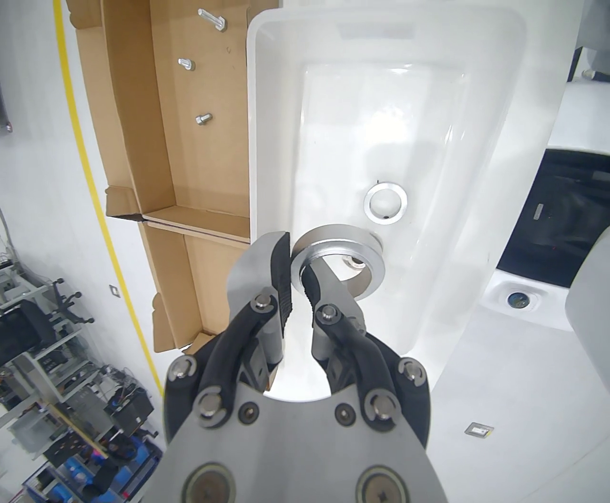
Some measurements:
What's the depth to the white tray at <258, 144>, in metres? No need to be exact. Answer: 0.22
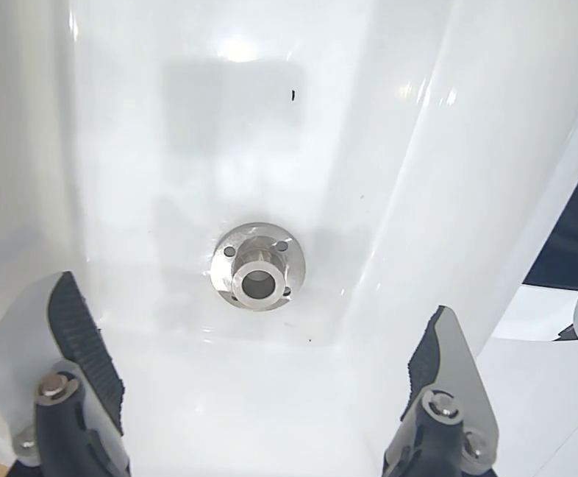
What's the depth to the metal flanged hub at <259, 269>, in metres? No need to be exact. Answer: 0.19
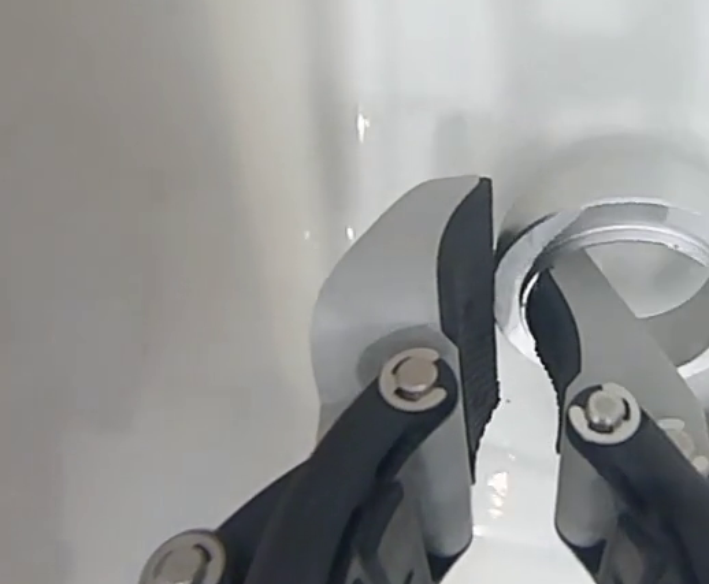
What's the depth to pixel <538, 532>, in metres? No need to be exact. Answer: 0.21
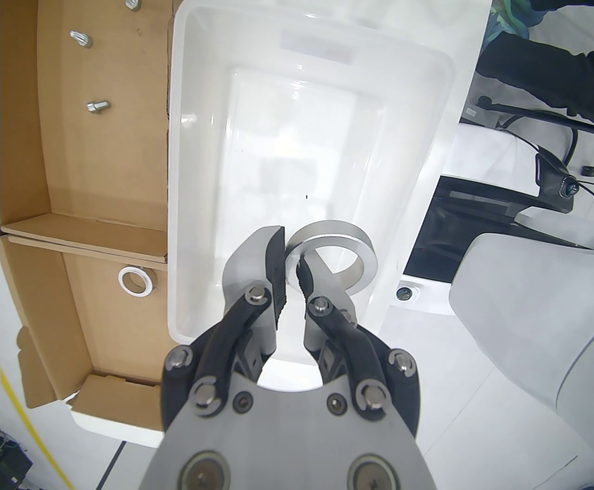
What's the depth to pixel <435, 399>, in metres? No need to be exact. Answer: 1.42
